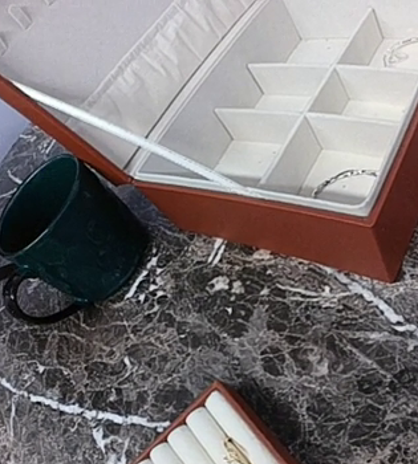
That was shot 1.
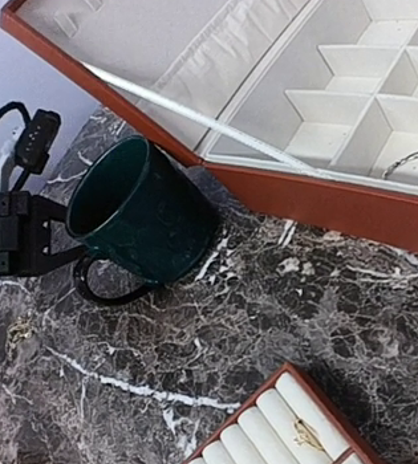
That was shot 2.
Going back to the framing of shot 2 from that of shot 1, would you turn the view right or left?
Left
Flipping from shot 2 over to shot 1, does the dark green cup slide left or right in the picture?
Left
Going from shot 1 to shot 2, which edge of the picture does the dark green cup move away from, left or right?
Left
